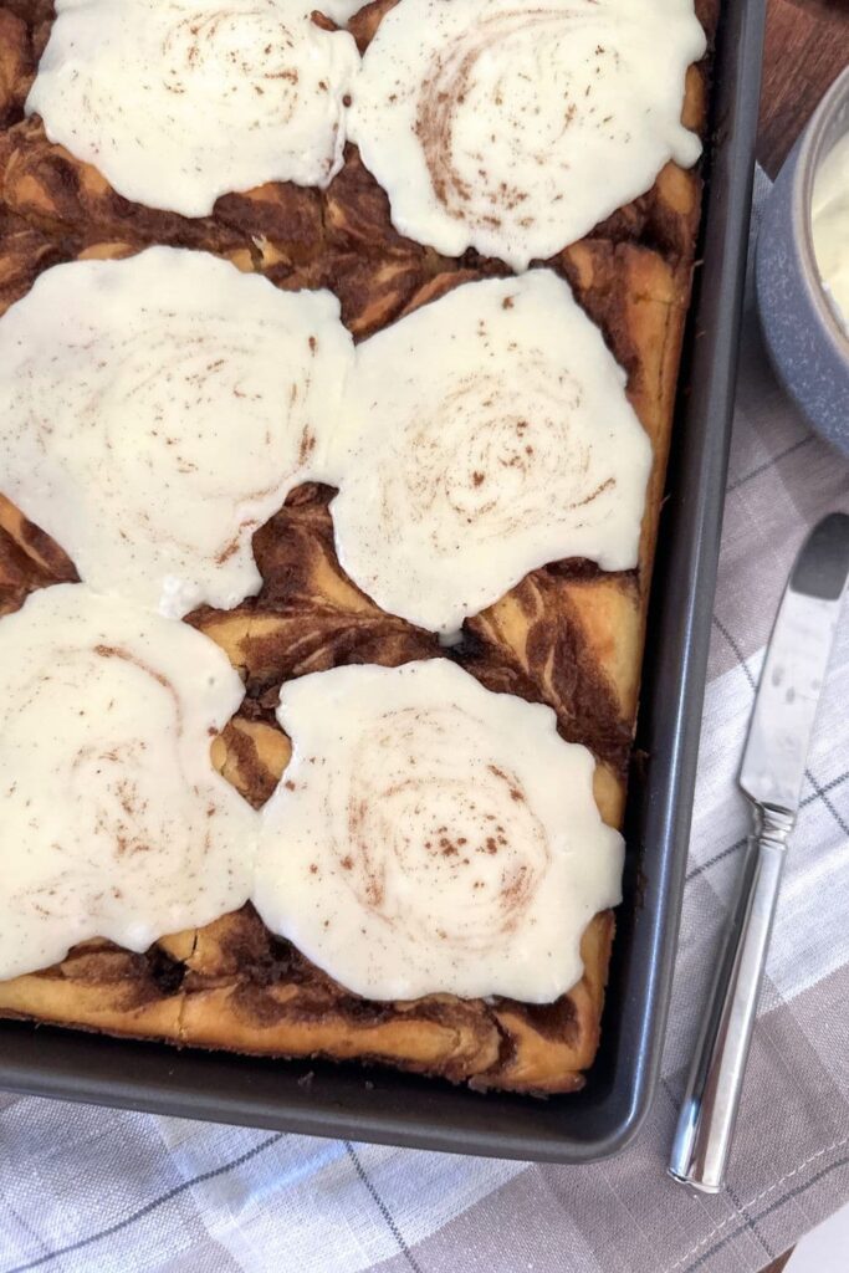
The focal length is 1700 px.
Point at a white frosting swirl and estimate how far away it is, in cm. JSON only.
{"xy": [433, 838], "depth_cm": 39.8}
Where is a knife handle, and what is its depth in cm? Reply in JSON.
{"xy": [731, 1015], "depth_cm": 42.9}
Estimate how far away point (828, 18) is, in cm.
44.7
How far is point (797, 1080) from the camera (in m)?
0.441
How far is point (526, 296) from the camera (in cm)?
41.8
